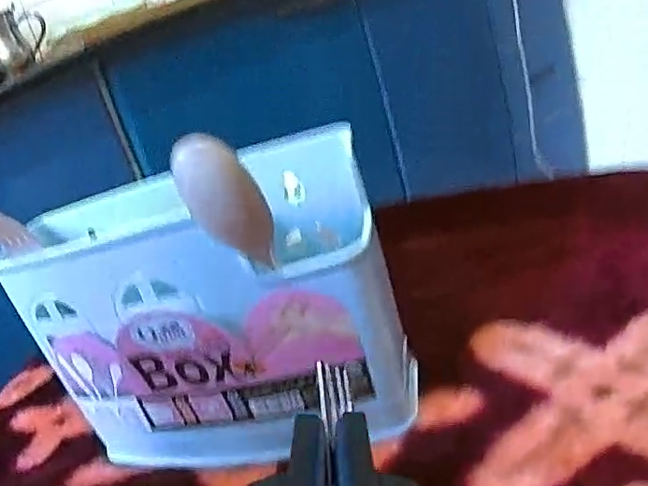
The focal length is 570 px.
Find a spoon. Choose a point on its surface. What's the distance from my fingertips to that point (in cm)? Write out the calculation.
Where the fingertips would meet: pixel (329, 442), depth ~ 12.9 cm
Spoon: pixel (225, 204), depth ~ 20.0 cm
Forward = object depth - fingertip depth = 20.0 - 12.9 = 7.1 cm
Right of the fingertips ~ -3.6 cm
Down from the fingertips ~ -6.5 cm
Straight-line distance = sqrt(forward**2 + right**2 + down**2) = sqrt(7.1**2 + (-3.6)**2 + (-6.5)**2) = 10.3 cm
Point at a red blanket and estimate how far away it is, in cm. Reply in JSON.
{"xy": [620, 410], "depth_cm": 24.7}
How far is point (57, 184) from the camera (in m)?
0.70
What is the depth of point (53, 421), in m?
0.38
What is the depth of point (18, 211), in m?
0.67
